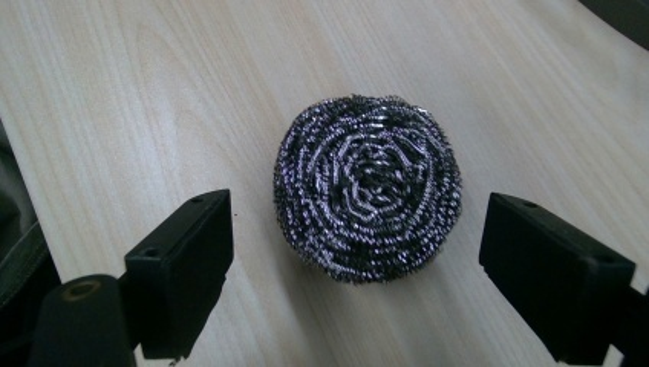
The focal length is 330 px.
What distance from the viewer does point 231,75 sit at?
0.140 metres

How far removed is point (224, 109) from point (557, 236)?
121mm

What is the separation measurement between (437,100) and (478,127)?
2.0 centimetres

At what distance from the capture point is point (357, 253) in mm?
99

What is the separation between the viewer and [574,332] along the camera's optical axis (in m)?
0.065

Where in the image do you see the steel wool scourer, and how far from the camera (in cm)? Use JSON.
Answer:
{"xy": [368, 188], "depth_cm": 10.2}

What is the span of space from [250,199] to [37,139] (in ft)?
0.302

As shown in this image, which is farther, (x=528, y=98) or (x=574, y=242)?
(x=528, y=98)

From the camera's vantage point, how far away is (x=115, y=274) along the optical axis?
129 mm

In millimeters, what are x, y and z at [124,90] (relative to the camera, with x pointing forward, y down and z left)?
(139, -39, 84)

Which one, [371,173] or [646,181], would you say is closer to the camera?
[371,173]

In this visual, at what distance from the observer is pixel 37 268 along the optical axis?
22.1 centimetres

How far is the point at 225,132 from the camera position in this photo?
5.38 inches

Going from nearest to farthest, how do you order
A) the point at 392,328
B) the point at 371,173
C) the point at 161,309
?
the point at 161,309 → the point at 371,173 → the point at 392,328

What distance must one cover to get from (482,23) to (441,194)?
3.48 inches

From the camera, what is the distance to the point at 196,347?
126mm

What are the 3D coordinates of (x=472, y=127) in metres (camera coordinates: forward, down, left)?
(0.136, -0.023, -0.061)

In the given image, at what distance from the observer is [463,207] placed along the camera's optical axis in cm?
13.2
